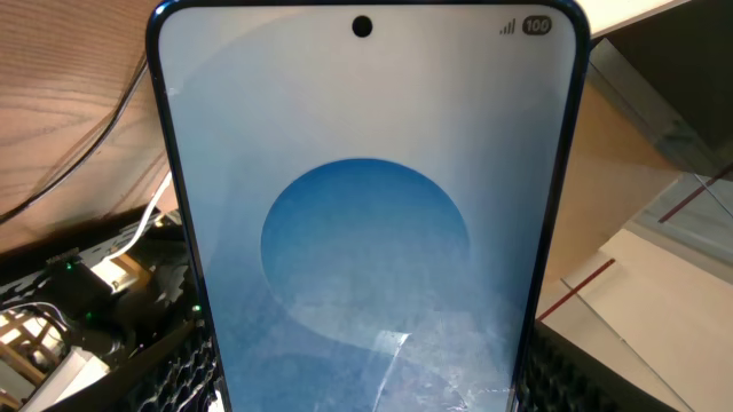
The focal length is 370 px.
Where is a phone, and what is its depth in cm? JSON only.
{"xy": [368, 118], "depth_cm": 6.9}
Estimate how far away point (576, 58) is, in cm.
6.4
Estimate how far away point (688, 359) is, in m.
1.940
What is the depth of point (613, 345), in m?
2.365
